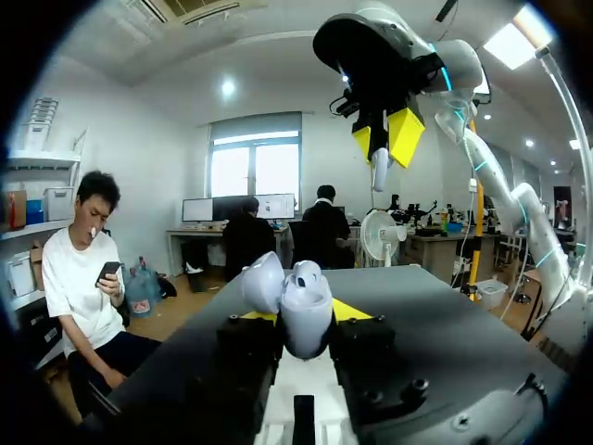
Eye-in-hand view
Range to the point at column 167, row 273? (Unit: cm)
221.7 cm

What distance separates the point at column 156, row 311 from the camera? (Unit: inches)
54.5 in

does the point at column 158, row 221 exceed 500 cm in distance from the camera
No

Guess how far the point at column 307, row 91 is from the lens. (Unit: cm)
220.8 cm

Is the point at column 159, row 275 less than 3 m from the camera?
Yes

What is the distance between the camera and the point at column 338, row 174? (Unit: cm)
281.8 cm

